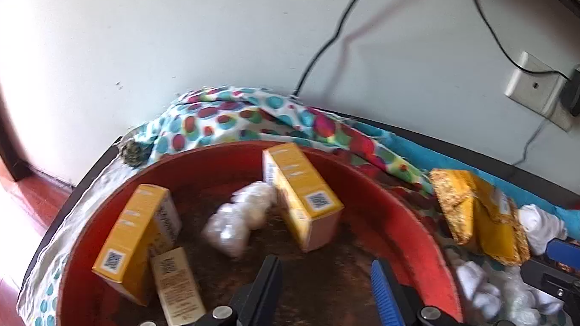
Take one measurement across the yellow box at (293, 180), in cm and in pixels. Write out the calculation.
Actual size ≈ 9.7 cm
Edge pixels: (273, 147), (330, 239)
Size in the image = √((330 - 273)² + (239 - 147)²) = 108 px
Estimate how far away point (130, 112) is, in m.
0.45
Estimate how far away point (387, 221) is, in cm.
24.8
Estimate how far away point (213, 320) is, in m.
0.07
